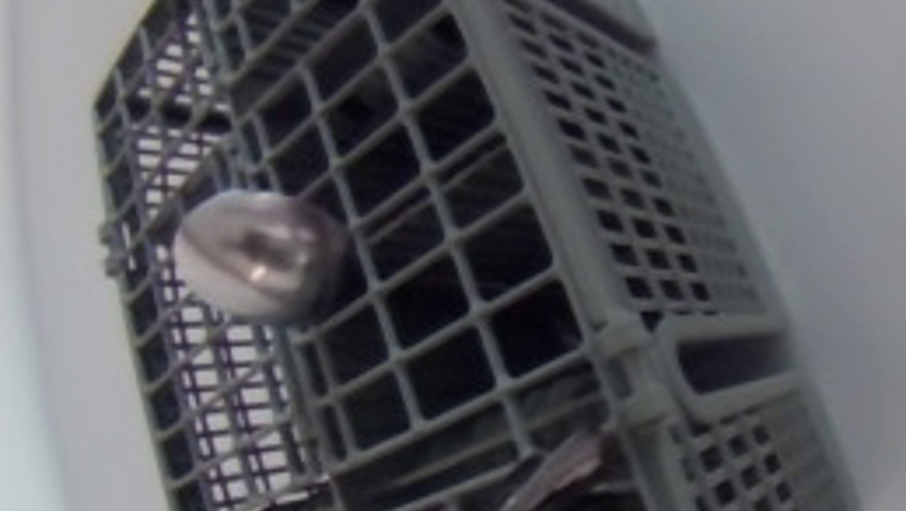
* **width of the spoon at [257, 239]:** 3.4 cm.
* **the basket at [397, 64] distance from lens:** 15.2 cm.
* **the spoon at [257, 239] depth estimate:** 15.0 cm.
